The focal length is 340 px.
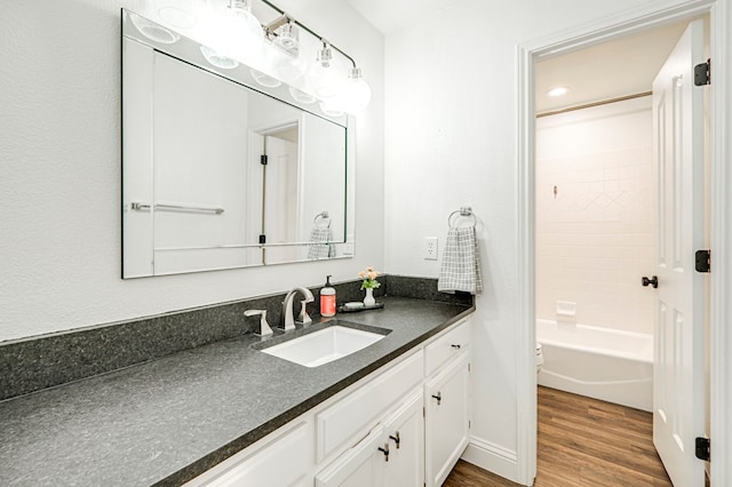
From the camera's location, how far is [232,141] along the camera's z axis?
1294mm

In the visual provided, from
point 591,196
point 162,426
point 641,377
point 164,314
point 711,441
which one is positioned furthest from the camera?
point 591,196

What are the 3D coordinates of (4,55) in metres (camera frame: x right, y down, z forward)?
(-0.85, -0.44, 0.80)

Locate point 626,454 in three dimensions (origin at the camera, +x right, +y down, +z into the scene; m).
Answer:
(1.43, 1.16, 1.88)

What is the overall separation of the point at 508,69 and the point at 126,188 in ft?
5.71

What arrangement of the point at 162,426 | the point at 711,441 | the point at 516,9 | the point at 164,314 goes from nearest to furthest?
the point at 162,426 < the point at 164,314 < the point at 711,441 < the point at 516,9

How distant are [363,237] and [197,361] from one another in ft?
3.74

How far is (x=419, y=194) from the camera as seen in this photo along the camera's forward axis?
2.02 meters

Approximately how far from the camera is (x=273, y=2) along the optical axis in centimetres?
143

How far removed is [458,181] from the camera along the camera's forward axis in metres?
1.88

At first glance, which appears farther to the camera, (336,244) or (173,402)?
(336,244)

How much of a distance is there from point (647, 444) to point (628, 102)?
2.64 meters

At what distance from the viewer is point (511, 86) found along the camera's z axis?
1706 mm

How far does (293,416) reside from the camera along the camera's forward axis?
76cm

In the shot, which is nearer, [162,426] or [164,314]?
[162,426]

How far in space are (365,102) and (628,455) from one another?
7.77ft

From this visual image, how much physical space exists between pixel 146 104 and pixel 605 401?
3222 millimetres

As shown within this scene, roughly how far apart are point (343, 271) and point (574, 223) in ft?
8.21

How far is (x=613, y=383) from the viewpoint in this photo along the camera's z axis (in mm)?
2461

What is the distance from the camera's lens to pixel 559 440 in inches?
79.2

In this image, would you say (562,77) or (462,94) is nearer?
(462,94)

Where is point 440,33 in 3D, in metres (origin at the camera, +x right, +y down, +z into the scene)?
(0.42, -1.18, 1.93)

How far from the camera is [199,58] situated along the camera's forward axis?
1184 millimetres
